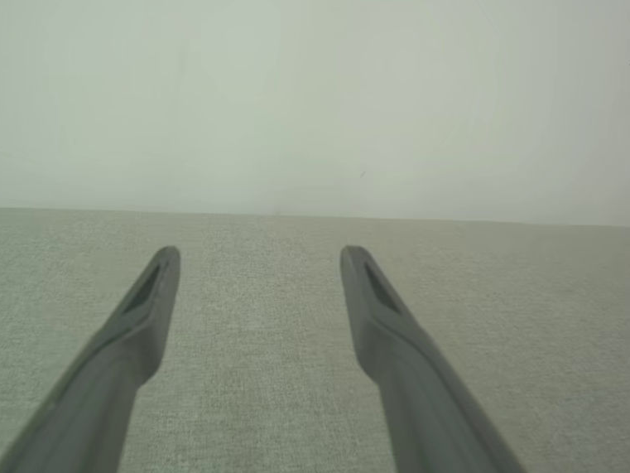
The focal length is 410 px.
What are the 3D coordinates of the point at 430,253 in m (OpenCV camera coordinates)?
(0.111, 0.016, 0.409)

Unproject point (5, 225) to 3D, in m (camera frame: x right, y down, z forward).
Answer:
(-0.290, -0.011, 0.336)

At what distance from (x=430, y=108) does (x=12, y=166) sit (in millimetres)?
597

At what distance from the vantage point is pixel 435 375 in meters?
0.075

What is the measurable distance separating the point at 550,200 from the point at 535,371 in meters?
0.547

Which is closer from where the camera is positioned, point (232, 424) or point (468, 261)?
point (232, 424)

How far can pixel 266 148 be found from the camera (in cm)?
57.8

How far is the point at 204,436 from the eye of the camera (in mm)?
191

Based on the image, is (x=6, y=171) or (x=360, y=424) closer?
(x=360, y=424)

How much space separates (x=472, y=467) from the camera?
61mm

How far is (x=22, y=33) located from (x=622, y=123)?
2.896 ft

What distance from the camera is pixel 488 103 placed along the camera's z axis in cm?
63.0

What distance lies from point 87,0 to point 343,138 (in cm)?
37.4

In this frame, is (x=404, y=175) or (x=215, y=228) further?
(x=404, y=175)

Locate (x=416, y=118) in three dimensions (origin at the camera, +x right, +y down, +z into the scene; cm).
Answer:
(14.5, -17.2, 61.3)

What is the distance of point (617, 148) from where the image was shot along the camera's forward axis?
0.721 m

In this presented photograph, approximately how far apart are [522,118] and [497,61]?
101 mm

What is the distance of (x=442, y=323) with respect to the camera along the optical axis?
0.303 m

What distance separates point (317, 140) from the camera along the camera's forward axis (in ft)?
1.939

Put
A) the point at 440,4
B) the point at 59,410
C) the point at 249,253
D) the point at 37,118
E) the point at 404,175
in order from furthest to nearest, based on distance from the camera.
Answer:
the point at 404,175 > the point at 440,4 > the point at 37,118 > the point at 249,253 > the point at 59,410

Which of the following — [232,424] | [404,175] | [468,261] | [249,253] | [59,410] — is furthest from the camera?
[404,175]

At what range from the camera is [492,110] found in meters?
0.636

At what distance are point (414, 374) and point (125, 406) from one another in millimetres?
54
